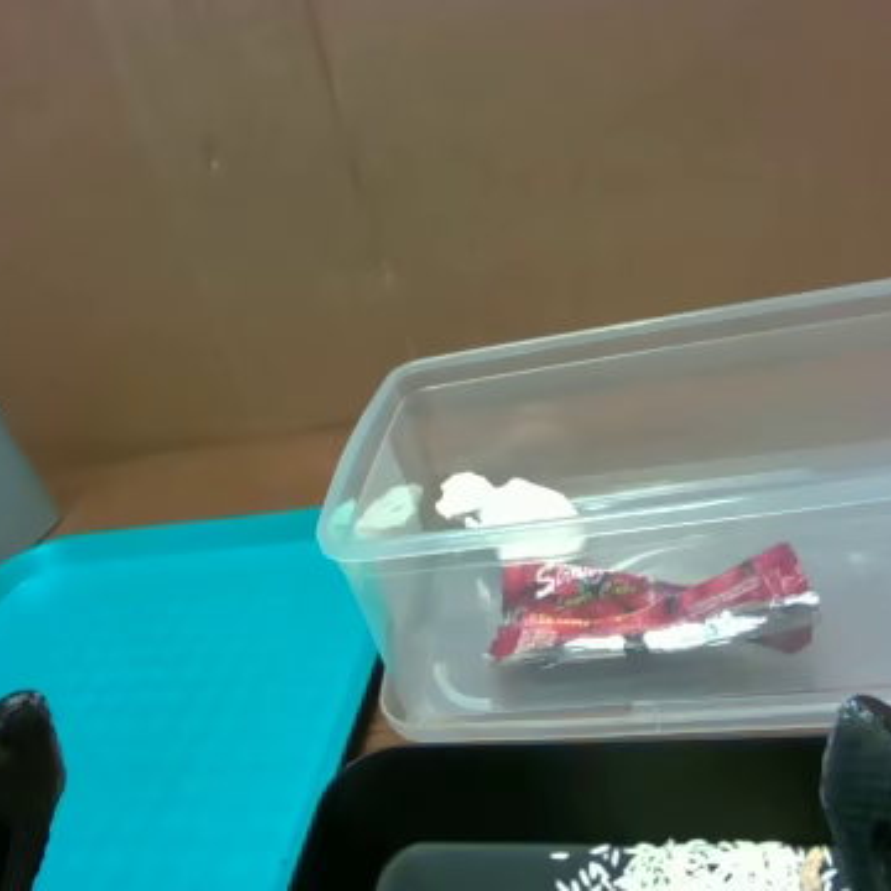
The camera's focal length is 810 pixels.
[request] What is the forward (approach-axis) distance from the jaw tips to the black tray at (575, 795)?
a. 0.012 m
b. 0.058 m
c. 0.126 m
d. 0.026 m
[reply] c
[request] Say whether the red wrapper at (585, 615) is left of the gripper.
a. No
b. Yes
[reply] a
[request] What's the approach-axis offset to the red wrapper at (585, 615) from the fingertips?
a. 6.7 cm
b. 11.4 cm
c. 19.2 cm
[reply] c
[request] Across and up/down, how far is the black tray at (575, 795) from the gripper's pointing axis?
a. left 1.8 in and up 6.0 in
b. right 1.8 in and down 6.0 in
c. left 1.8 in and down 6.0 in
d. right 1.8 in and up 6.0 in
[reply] b
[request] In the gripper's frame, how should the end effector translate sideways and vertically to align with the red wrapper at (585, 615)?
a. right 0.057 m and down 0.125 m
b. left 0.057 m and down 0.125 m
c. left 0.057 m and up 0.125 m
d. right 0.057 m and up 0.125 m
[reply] a
